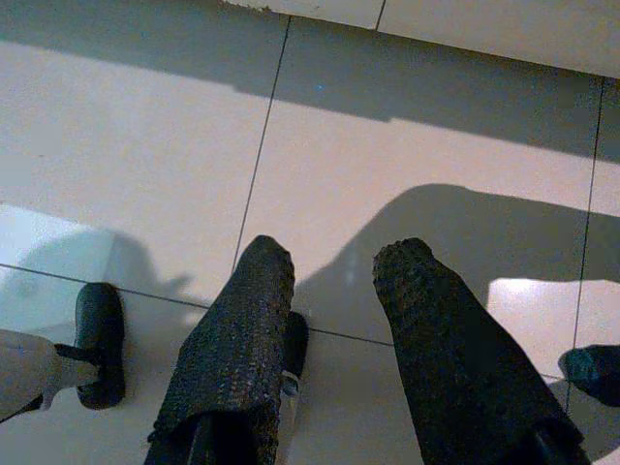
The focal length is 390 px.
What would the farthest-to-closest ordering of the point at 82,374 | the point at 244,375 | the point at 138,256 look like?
the point at 138,256 > the point at 82,374 > the point at 244,375

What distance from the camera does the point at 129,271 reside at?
63.9 centimetres

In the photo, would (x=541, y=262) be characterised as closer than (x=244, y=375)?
No

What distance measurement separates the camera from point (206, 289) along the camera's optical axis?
634 millimetres

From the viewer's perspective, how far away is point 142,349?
24.59 inches

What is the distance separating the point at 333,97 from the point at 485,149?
270 millimetres

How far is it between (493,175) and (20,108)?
0.81 metres

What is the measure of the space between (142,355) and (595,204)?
0.78 metres

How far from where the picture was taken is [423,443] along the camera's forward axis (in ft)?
0.24

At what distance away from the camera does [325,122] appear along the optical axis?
653 millimetres

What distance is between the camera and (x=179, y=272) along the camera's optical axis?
2.084 ft

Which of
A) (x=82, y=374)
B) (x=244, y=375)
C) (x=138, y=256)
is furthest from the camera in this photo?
(x=138, y=256)

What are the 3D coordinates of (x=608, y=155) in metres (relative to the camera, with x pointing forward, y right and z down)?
(0.647, 0.508, -0.120)

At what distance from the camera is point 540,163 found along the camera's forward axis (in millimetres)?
649

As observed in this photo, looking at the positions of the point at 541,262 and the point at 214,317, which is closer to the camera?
the point at 214,317

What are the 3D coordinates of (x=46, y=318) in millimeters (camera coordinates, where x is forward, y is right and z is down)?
(628, -418, 146)

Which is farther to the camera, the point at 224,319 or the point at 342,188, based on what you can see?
the point at 342,188

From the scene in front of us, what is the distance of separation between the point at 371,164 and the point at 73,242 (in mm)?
507

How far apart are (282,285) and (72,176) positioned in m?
0.69

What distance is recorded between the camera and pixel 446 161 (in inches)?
25.51

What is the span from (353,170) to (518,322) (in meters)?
0.36

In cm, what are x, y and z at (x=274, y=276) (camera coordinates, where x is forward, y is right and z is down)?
(8.1, -0.7, 1.0)

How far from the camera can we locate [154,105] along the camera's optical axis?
0.66 m
